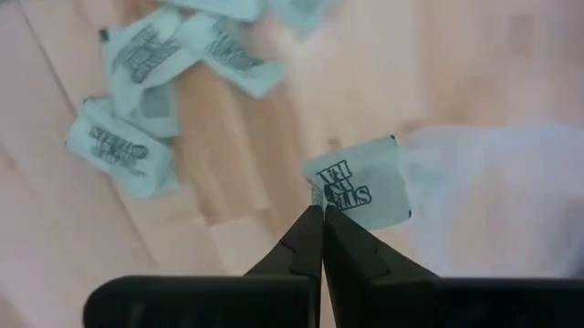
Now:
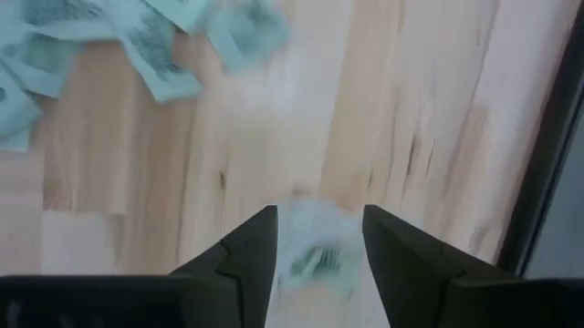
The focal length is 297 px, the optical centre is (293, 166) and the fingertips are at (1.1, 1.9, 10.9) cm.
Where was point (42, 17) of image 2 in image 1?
[142, 73]
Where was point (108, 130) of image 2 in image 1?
[226, 143]
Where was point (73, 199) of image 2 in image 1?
[226, 211]
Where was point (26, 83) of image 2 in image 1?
[155, 132]
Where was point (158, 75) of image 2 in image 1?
[246, 74]
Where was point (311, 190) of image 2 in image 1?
[421, 121]
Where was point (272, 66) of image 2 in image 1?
[340, 15]
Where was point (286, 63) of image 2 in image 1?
[351, 9]
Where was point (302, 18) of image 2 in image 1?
out of view
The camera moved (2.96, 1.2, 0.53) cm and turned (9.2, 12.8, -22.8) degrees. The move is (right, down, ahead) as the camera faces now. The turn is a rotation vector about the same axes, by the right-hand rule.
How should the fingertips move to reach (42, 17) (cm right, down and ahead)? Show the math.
Same point in image 1: (142, 73)
Lens distortion: small
With the camera's turn undone = (142, 73) rotated by (-9.2, -12.8, 22.8) degrees = (105, 46)
Parallax in x = 105 - 42 = 63 px
Pixels from centre = 105 - 293 = -188 px
Depth = (focal length * move right - pixels from centre * move ahead) / parallax = (297 * 2.96 - (-188) * 0.53) / 63 = (879.12 - (-99.64)) / 63 = 978.76 / 63 = 15.5 cm
Right of the camera = (x - centre x) * depth / focal length = (42 - 293) * 15.5 / 297 = -13.1 cm
Down from the camera = (y - centre y) * depth / focal length = (17 - 166) * 15.5 / 297 = -7.8 cm
From the fingertips = (right, down, depth) - fingertips = (-13.1, -7.8, 15.5) - (1.1, 1.9, 10.9) = (-14.2, -9.7, 4.6) cm
Between the fingers? no
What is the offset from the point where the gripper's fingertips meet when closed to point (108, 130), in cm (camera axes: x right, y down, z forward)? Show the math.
Same point in image 1: (226, 143)
Lens distortion: small
With the camera's turn undone = (226, 143) rotated by (-9.2, -12.8, 22.8) degrees = (160, 150)
Parallax in x = 160 - 108 = 52 px
Pixels from centre = 160 - 293 = -133 px
Depth = (focal length * move right - pixels from centre * move ahead) / parallax = (297 * 2.96 - (-133) * 0.53) / 52 = (879.12 - (-70.49)) / 52 = 949.61 / 52 = 18.3 cm
Right of the camera = (x - centre x) * depth / focal length = (108 - 293) * 18.3 / 297 = -11.4 cm
Down from the camera = (y - centre y) * depth / focal length = (130 - 166) * 18.3 / 297 = -2.2 cm
From the fingertips = (right, down, depth) - fingertips = (-11.4, -2.2, 18.3) - (1.1, 1.9, 10.9) = (-12.5, -4.1, 7.4) cm
Between the fingers? no
